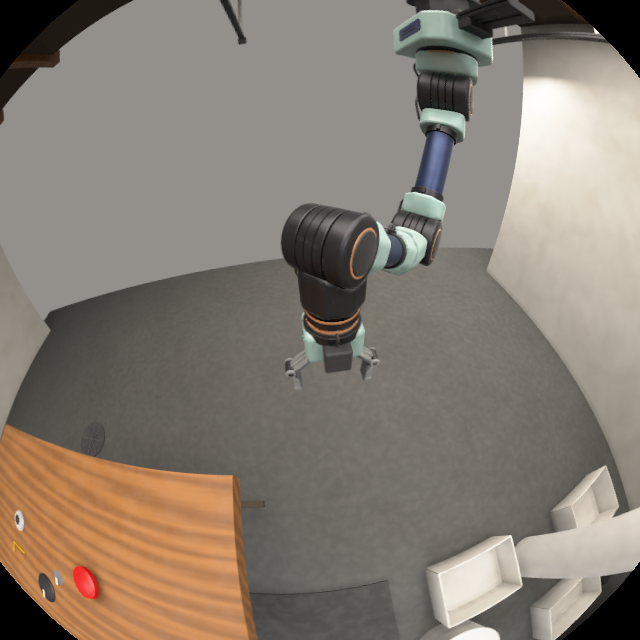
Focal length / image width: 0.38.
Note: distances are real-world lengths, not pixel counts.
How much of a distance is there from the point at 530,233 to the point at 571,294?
2.419 feet

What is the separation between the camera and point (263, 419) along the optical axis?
1334 mm

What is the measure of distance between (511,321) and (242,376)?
95.00 inches

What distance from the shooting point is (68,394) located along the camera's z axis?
4.359 ft

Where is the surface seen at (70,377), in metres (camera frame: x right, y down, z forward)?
(-2.551, 0.588, 1.470)

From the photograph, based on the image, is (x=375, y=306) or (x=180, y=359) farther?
(x=375, y=306)

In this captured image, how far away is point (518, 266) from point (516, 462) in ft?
6.37

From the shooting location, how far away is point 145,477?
37.7cm

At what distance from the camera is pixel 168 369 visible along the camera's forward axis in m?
1.60

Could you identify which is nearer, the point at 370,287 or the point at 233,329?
the point at 233,329

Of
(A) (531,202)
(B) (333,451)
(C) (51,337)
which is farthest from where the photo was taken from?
(C) (51,337)

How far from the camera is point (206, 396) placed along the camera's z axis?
1444 mm

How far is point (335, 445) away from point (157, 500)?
3.334 ft

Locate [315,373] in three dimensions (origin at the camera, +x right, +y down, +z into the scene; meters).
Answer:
(-0.030, 0.353, 1.570)

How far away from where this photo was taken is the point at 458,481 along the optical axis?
3.164ft

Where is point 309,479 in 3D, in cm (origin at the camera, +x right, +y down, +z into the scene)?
(-5.5, 83.1, 107.0)

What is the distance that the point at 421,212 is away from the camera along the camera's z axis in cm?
40.4

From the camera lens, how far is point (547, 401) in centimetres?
118.5

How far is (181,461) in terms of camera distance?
43.39 inches

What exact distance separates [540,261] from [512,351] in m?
0.97

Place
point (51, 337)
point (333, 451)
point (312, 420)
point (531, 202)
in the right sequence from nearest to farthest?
point (333, 451) < point (312, 420) < point (531, 202) < point (51, 337)

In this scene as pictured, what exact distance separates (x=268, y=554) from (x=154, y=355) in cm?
171.0

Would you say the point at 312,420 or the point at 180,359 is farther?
the point at 180,359
